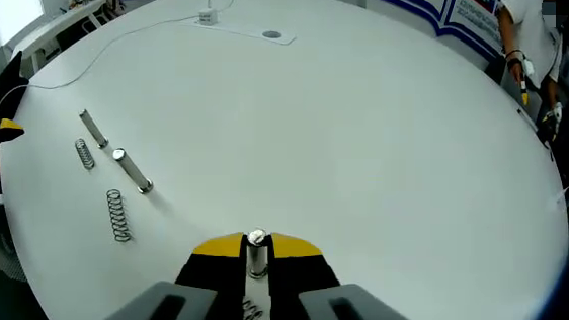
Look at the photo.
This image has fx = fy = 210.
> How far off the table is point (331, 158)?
It's 0.0 cm up.
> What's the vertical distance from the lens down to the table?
The camera is at 17.9 cm.
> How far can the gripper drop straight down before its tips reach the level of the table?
The drop is 4.3 cm.
